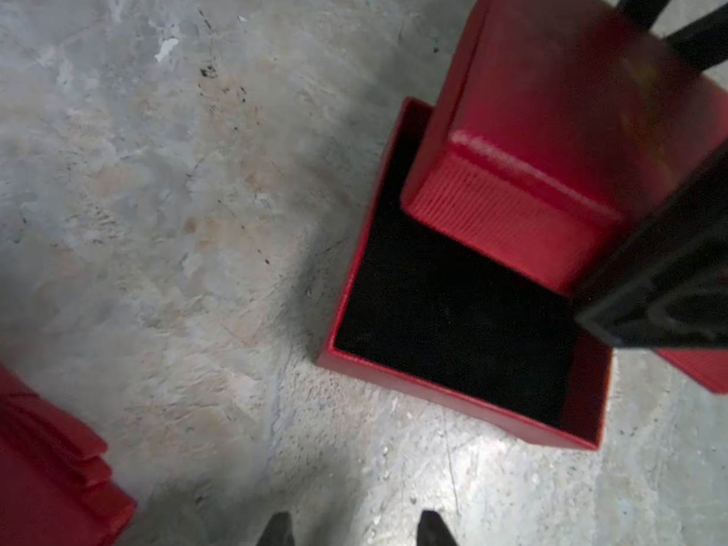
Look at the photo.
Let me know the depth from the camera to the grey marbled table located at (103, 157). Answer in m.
0.133
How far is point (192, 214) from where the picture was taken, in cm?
13.4
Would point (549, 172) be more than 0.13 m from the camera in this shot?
no
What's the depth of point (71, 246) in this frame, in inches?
4.8
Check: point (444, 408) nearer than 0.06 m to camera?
no
